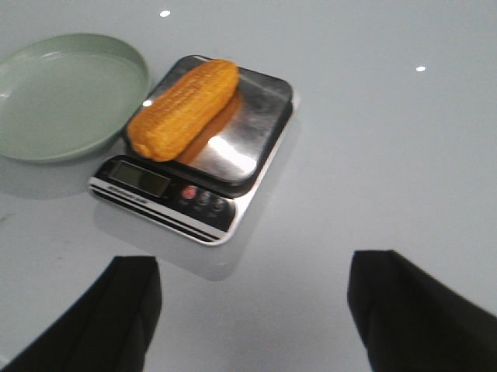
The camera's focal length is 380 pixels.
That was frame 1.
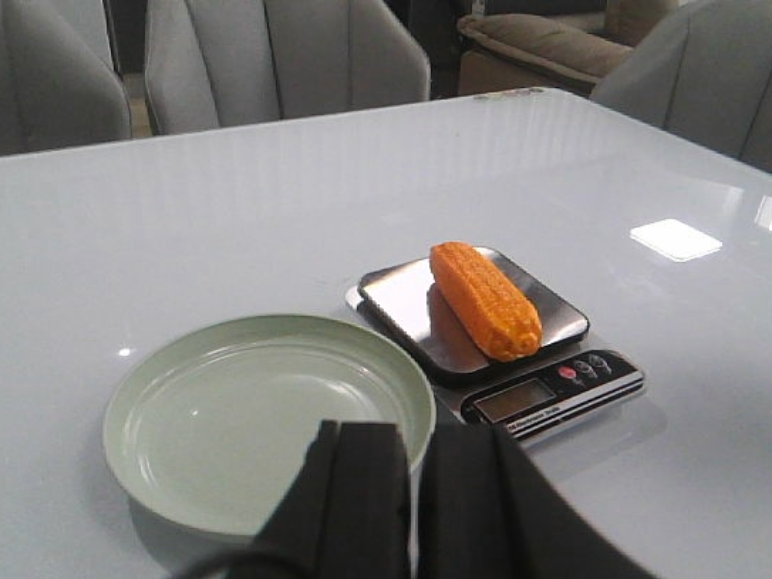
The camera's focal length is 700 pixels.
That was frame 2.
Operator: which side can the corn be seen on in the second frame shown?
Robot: Right
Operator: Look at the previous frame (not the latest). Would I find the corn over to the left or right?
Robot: Left
